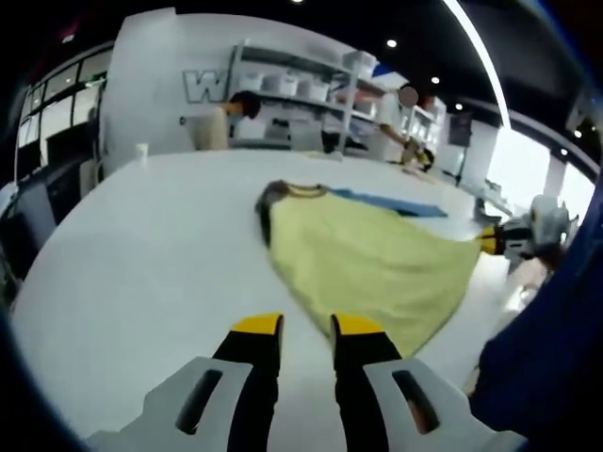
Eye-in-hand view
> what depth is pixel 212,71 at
177.3 cm
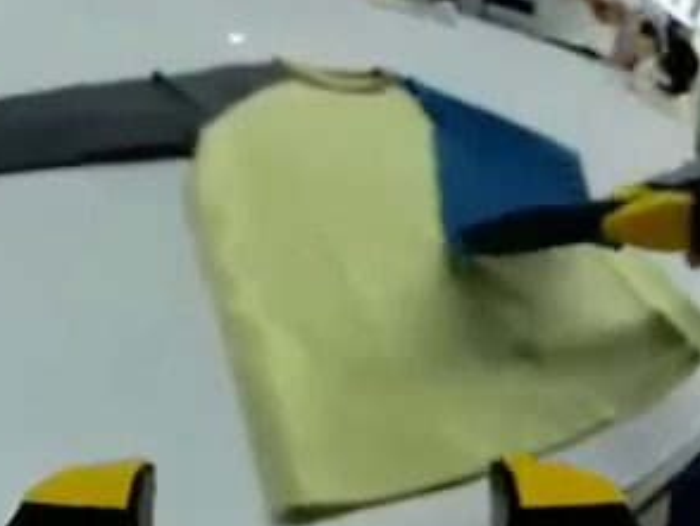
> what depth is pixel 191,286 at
23.5 cm
